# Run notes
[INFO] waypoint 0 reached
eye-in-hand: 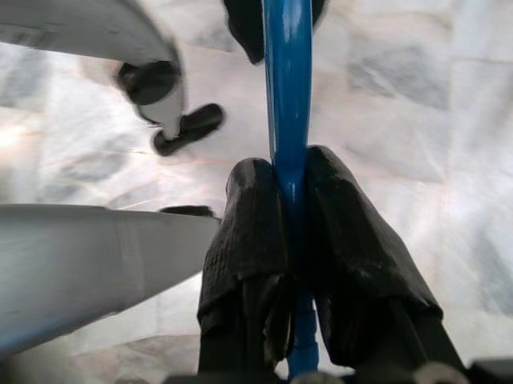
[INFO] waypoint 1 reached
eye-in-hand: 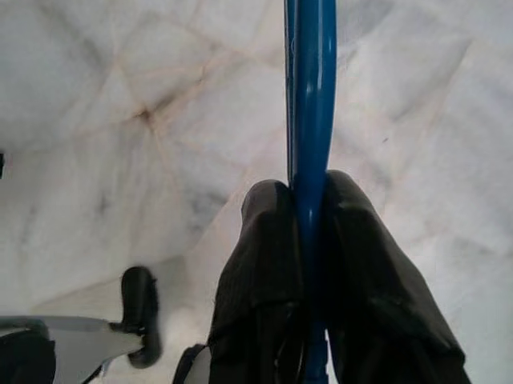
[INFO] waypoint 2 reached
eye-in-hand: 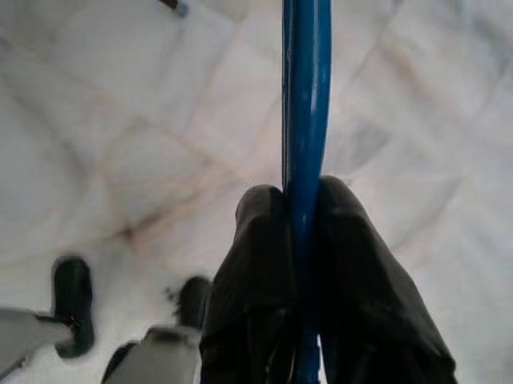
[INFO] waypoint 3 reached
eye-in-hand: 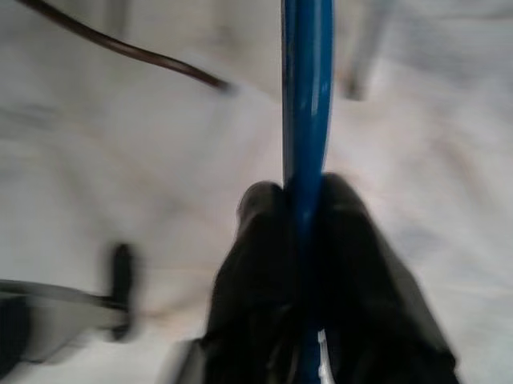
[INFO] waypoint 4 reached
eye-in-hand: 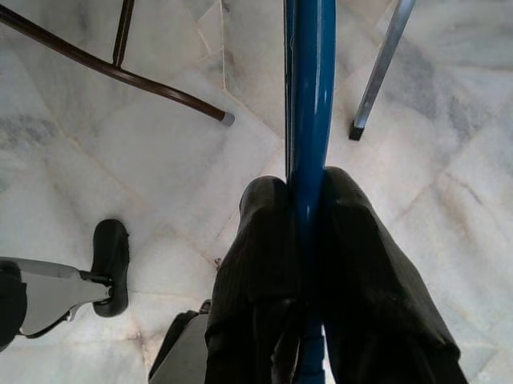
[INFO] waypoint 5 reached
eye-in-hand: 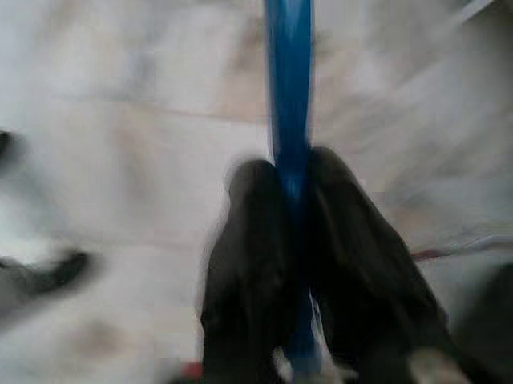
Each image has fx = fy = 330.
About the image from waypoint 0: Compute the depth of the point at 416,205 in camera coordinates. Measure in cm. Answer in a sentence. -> The distance between the lens and the point at 416,205 is 72.7 centimeters.
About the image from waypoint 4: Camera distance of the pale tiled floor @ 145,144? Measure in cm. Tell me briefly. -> The depth of the pale tiled floor @ 145,144 is 65.0 centimeters.
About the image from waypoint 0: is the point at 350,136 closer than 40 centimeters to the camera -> no
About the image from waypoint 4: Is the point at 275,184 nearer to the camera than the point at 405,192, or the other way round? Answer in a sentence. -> In the comparison between the point at 405,192 and the point at 275,184, the closer to the camera is the point at 275,184.
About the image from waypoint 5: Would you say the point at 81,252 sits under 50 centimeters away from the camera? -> no
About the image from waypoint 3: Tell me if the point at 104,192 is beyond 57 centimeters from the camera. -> yes
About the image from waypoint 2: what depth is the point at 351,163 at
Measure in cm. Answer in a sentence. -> The camera is separated from the point at 351,163 by 66.6 centimeters.
